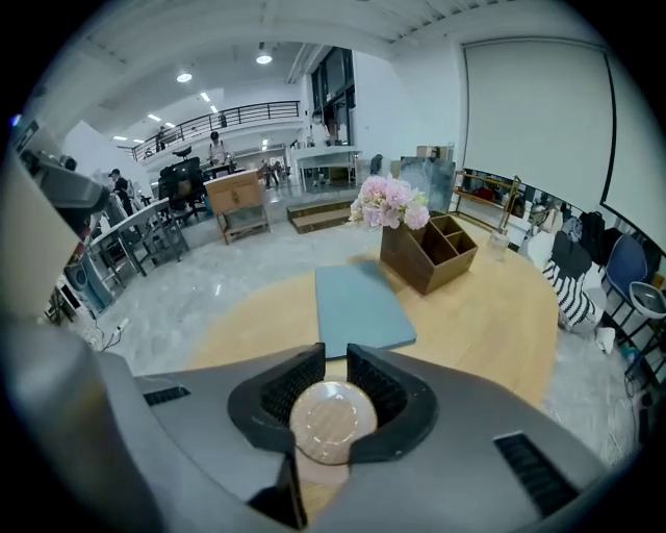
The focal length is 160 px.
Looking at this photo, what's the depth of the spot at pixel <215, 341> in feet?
About 0.8 ft.
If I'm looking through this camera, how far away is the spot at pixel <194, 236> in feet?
About 5.8 ft.
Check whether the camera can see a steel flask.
No.
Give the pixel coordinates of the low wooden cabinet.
<238, 198>
